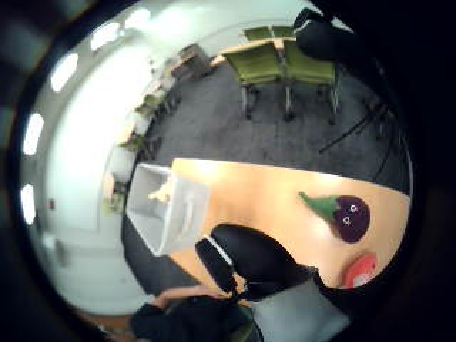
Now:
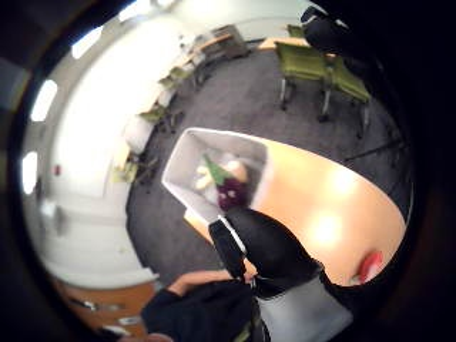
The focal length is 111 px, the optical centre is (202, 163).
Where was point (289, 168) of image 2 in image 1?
[230, 184]
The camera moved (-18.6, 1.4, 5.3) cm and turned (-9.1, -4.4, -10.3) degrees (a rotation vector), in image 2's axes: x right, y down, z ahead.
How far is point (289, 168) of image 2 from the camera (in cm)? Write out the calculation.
Same point in image 1: (230, 184)
Lens distortion: too large to triangulate
Depth by eye ≈ 31.8 cm
